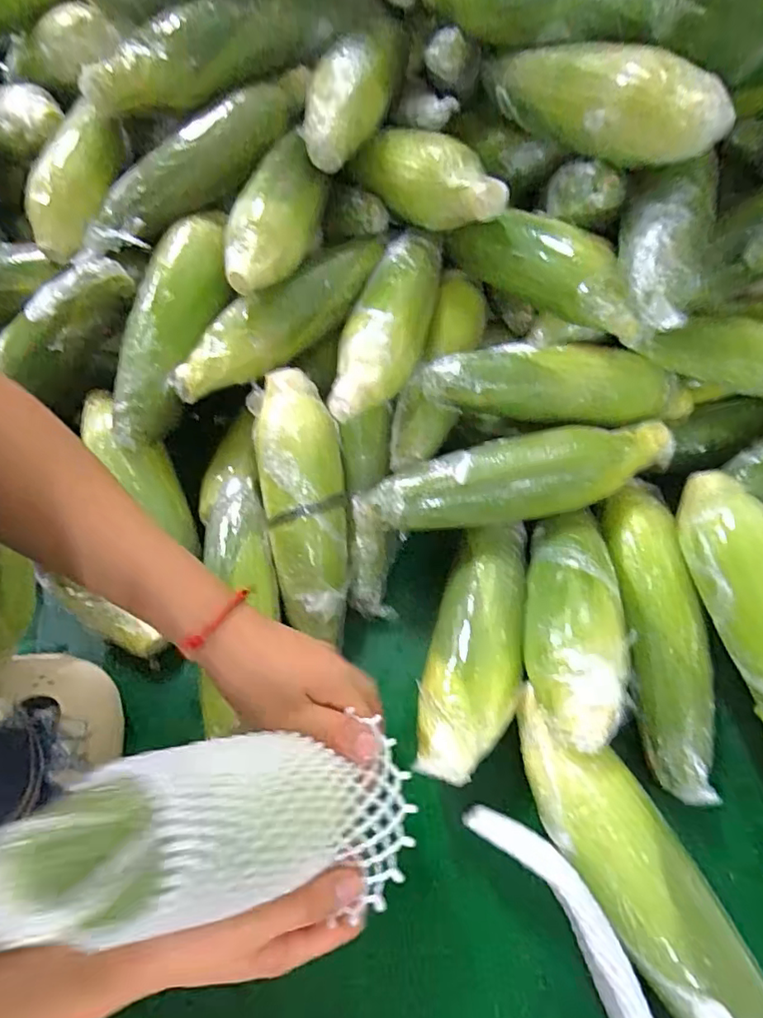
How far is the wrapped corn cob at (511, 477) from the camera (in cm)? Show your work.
Edge pixels: (352, 507), (672, 438)
Real size ≈ 25.4 cm
Size in the image = sqrt((672 - 352)^2 + (507 - 438)^2) = 327 px
Focal length ≈ 560 px
Distance from the camera = focal length * real size / size in the image = 560 * 25.4 / 327 = 43.5 cm
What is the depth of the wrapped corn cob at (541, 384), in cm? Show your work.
Edge pixels: (422, 381), (690, 394)
Real size ≈ 21.6 cm
Size in the image = sqrt((690 - 422)^2 + (394 - 381)^2) = 268 px
Distance from the camera = focal length * real size / size in the image = 560 * 21.6 / 268 = 45.1 cm
